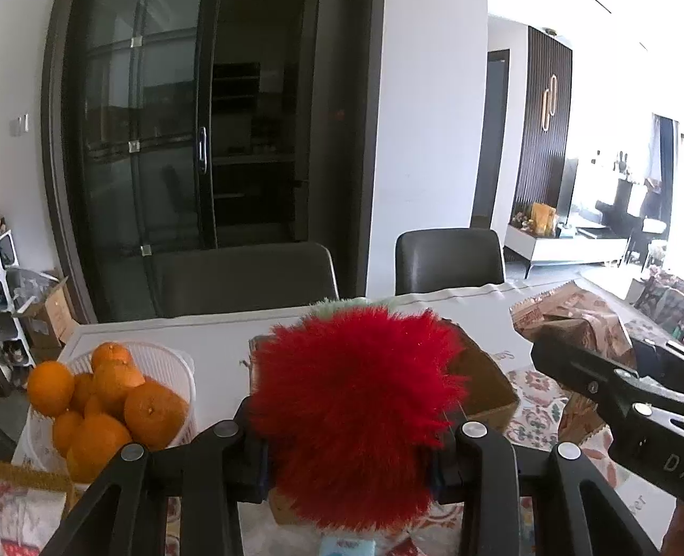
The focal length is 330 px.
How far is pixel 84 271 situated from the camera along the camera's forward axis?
132.1cm

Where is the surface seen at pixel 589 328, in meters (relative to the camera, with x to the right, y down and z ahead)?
(0.113, 0.022, 0.116)

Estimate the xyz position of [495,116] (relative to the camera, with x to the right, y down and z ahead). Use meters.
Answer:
(1.509, -1.609, 2.695)

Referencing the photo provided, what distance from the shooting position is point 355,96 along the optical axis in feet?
4.613

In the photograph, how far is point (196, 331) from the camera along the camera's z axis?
0.580 m

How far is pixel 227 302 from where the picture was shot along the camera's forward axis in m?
0.647

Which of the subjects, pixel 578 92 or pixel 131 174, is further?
pixel 578 92

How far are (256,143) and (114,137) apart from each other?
0.814 meters

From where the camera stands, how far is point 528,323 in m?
0.132

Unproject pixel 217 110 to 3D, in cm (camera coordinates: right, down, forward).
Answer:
(-70.4, -95.0, 158.1)

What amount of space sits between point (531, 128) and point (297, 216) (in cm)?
231.0

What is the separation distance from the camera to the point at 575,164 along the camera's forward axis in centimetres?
260.3

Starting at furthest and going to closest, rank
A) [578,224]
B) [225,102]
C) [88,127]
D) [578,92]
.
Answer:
[578,224]
[578,92]
[225,102]
[88,127]

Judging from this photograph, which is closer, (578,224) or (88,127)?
(88,127)

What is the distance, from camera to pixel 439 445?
73 mm

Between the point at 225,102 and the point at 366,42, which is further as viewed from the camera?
the point at 225,102

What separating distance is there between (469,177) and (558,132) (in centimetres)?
188.7

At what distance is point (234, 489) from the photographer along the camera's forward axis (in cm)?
6.4

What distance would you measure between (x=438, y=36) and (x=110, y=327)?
1.705m

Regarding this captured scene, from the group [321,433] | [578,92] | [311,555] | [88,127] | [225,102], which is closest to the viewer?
[321,433]

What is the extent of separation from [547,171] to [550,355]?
3.328 m

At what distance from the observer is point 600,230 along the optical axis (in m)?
2.924

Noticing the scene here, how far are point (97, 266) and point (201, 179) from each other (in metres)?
0.736
